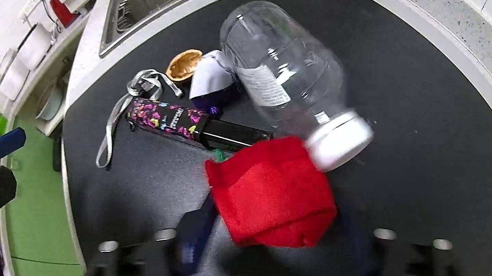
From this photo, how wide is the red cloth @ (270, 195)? 4.9 cm
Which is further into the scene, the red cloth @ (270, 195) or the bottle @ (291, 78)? the bottle
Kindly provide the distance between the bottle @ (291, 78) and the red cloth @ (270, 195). 6.1 cm
